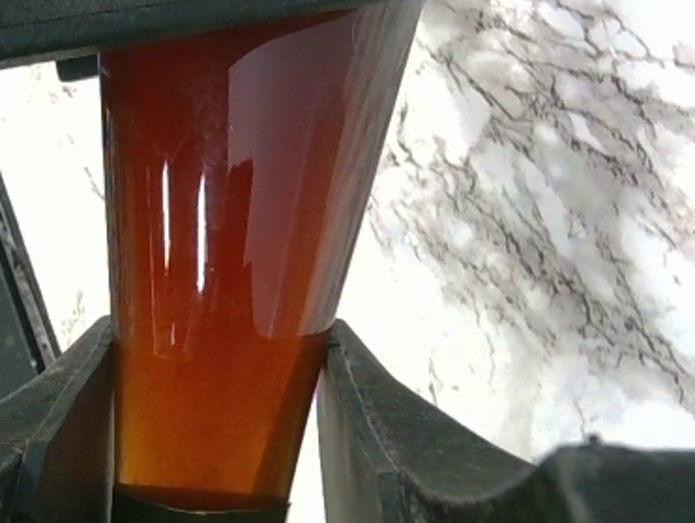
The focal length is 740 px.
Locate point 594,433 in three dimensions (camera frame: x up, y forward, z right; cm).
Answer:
(-6.4, 28.9, 9.2)

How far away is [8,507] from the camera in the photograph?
6.9 centimetres

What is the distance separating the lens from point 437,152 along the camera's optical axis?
1.081 feet

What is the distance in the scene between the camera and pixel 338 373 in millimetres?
110

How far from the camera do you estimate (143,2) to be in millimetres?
94

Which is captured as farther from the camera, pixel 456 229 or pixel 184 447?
pixel 456 229

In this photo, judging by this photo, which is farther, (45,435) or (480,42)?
(480,42)

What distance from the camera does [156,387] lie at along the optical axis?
0.12 m

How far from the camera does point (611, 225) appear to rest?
29.5 cm

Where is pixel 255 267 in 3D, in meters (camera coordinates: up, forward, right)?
(-0.001, 0.114, -0.014)

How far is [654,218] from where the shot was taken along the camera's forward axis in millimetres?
288

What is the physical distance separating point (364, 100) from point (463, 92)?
219 millimetres

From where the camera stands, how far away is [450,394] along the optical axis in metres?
0.32

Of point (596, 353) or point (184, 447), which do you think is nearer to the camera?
point (184, 447)

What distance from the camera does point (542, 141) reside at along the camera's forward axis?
31.0 cm

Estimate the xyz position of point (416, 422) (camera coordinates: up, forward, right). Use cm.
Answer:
(-1.9, 9.1, 0.8)

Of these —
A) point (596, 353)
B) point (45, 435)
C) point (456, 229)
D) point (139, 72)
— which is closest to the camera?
point (45, 435)

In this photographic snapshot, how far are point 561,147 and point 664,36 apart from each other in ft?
0.18

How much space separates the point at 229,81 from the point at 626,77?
0.23 metres

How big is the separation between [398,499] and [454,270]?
26.2 cm

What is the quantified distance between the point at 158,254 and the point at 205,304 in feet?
0.04

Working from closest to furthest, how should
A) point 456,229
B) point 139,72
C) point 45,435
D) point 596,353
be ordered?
point 45,435
point 139,72
point 596,353
point 456,229

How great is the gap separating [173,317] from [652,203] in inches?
8.93
